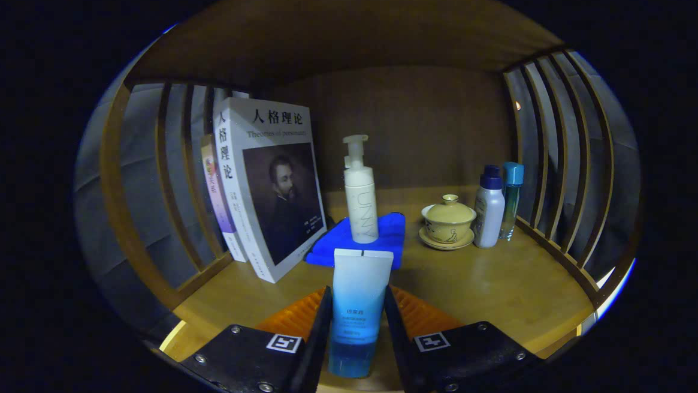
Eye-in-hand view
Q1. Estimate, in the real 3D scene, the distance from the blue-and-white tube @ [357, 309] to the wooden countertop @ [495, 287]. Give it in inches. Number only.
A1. 7.0

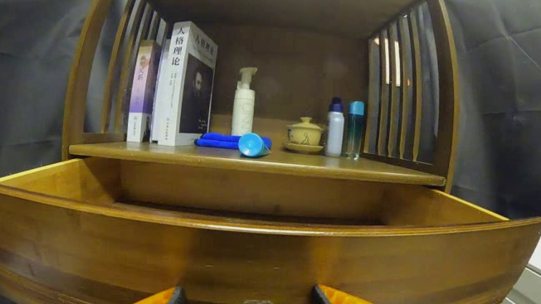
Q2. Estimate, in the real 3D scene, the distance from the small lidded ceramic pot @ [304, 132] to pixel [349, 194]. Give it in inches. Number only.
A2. 6.4

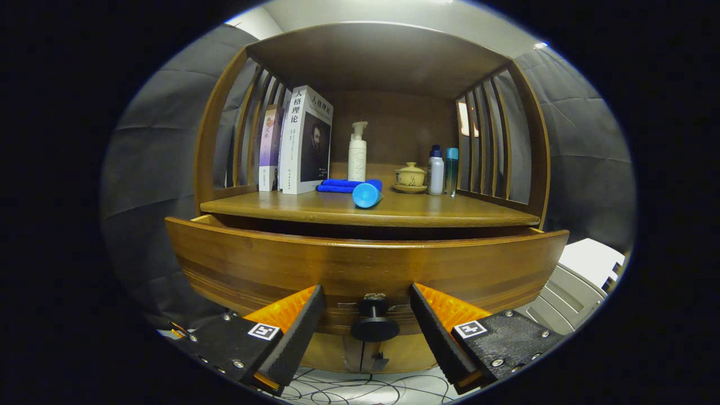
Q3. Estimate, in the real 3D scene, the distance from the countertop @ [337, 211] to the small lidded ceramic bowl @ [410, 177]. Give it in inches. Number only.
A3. 9.8

